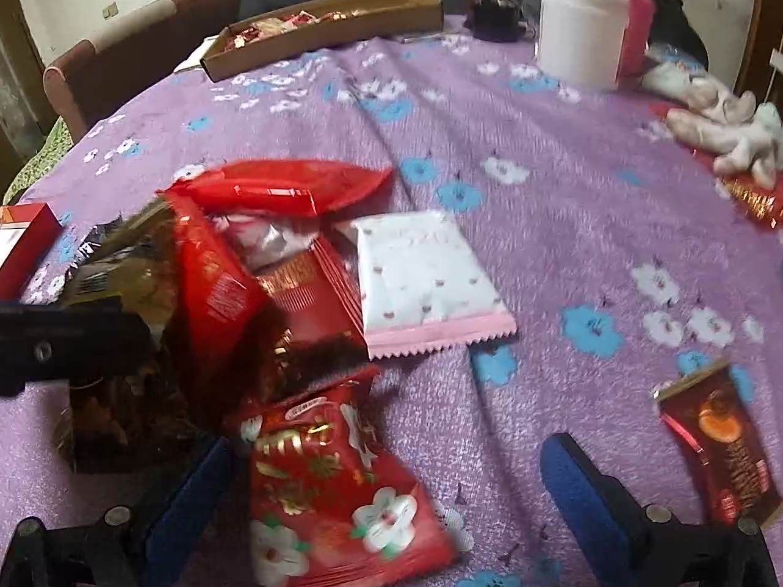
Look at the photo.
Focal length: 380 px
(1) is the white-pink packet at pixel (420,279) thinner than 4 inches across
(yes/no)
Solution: yes
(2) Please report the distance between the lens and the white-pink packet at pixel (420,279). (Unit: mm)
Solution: 134 millimetres
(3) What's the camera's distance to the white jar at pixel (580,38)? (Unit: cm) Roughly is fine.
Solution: 22 centimetres
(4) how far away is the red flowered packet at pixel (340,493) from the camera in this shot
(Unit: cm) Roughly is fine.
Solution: 10 centimetres
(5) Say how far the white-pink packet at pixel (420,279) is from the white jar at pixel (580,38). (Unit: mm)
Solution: 290 millimetres
